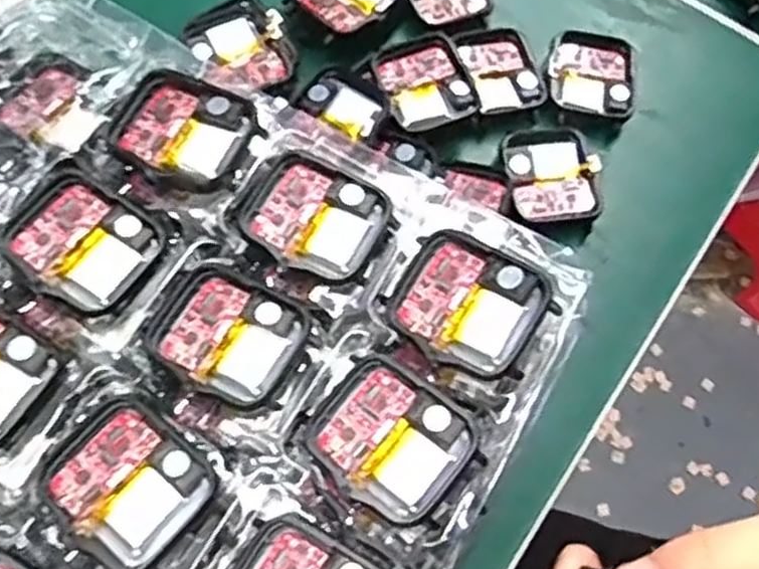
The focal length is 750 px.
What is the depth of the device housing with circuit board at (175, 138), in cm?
24.4
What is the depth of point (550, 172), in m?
0.301
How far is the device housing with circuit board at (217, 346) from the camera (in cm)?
22.6
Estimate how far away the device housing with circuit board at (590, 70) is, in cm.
32.7
